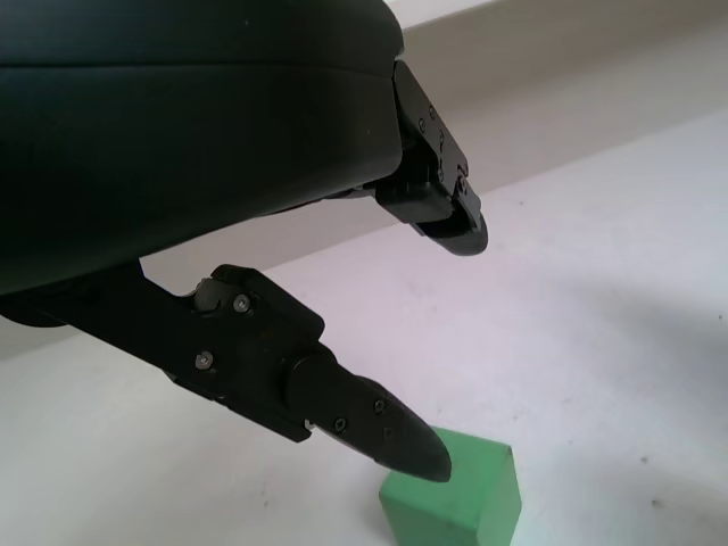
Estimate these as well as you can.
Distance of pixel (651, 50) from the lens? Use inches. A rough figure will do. That's 17 inches.
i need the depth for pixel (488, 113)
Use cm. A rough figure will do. 45 centimeters, roughly.
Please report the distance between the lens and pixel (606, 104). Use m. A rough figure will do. Depth: 0.45 meters.
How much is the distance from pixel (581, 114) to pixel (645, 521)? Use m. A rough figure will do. Best guess: 0.39 meters.
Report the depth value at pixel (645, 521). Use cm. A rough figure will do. I'd say 19 centimeters.
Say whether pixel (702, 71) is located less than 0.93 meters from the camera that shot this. yes
